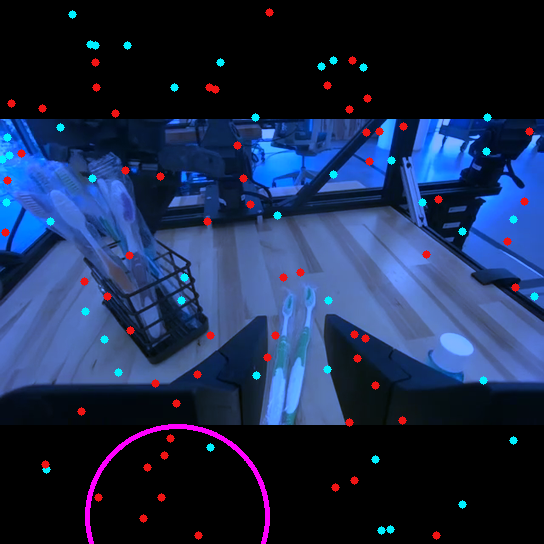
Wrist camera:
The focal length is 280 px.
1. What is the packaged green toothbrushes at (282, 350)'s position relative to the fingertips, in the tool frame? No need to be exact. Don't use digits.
One millimetre to the left, one hundred twenty-nine millimetres down, one hundred sixty-three millimetres forward.
